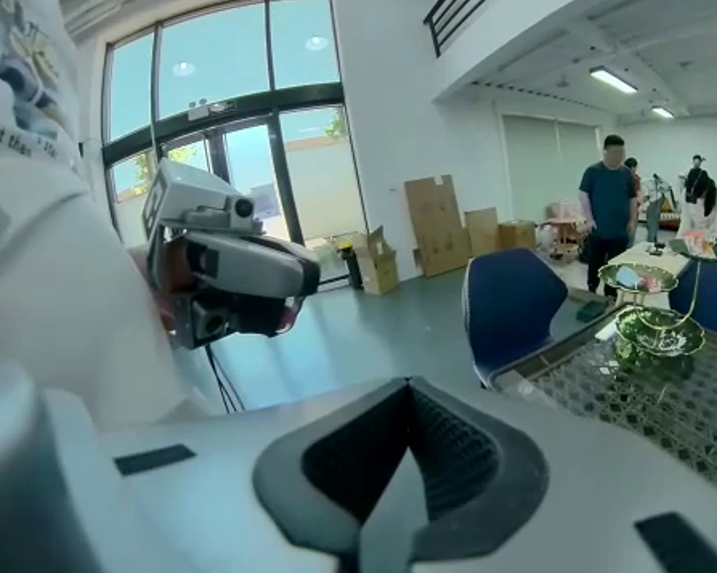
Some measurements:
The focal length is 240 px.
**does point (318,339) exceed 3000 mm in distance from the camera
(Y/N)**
N

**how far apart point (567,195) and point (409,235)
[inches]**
139.7 in

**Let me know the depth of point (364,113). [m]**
2.733 m

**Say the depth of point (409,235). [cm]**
325.0 cm

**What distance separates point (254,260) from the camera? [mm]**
154 mm

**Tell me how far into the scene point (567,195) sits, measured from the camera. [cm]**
346.5 cm

